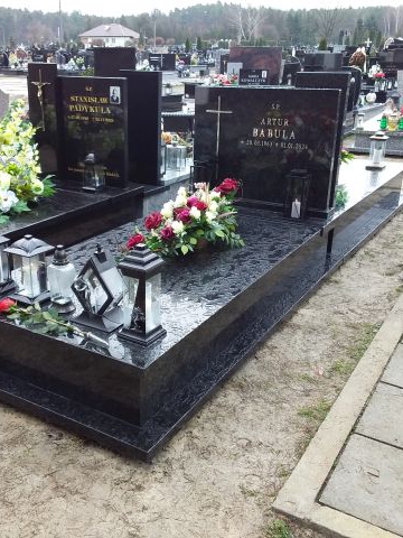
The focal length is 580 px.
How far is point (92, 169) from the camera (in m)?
3.901
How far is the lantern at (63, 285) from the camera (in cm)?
207.4
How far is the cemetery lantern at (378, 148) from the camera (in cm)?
467.6
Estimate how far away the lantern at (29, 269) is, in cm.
218.9
